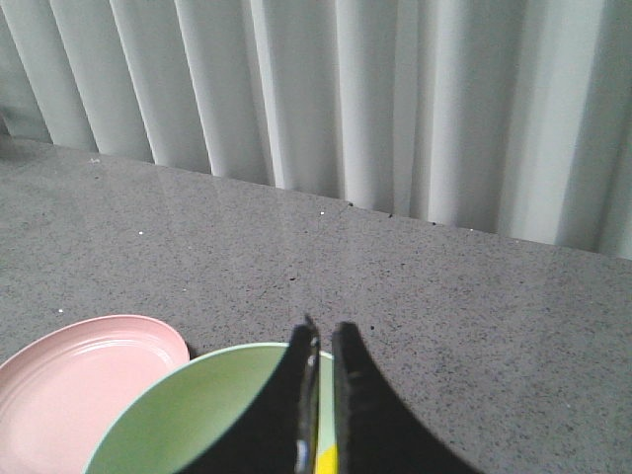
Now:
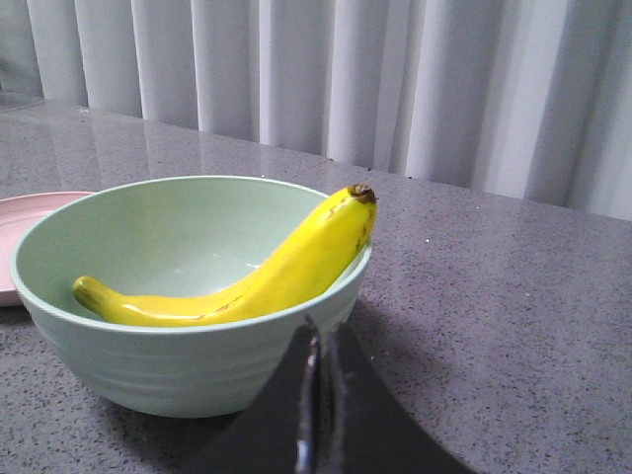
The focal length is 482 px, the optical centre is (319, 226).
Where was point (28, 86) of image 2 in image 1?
[35, 130]
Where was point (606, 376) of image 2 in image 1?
out of view
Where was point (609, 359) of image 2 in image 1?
out of view
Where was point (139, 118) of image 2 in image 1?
[151, 164]
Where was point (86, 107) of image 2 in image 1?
[96, 153]
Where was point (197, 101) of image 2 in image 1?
[207, 147]
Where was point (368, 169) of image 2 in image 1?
[390, 215]
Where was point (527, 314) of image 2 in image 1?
[569, 437]
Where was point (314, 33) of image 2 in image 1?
[318, 80]
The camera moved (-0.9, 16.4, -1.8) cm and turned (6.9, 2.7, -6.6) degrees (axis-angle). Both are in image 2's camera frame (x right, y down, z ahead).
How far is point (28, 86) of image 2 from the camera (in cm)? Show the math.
Match in image 1: (35, 130)
Lens distortion: small
Corrected for the turn = (35, 130) rotated by (-6.9, -2.7, 6.6) degrees = (20, 154)
Shift in y = 154 - 86 = 68 px
Pixels from centre = 154 - 226 = -72 px
Depth = (focal length * move down - pixels from centre * move ahead) / shift = (482 * 16.4 - (-72) * (-1.8)) / 68 = (7904.8 - 129.6) / 68 = 7775.2 / 68 = 114.3 cm
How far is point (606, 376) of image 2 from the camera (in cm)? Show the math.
Match in image 1: out of view, so can't triangulate
Depth ~ 32.4 cm
